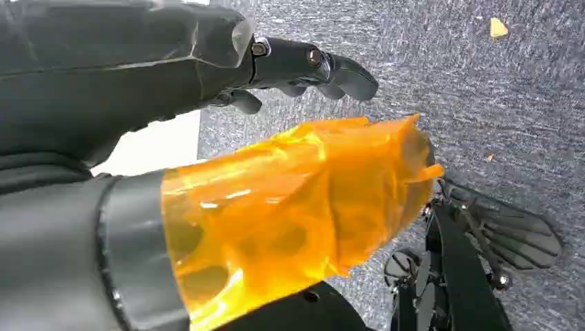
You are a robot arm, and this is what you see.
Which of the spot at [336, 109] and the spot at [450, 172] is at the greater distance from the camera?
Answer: spot at [336, 109]
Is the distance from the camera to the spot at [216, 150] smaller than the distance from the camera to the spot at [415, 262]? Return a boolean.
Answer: false
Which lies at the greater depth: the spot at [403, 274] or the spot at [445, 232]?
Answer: spot at [403, 274]
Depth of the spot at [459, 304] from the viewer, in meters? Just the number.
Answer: 0.259
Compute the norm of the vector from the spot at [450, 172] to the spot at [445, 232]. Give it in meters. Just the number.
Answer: 0.190
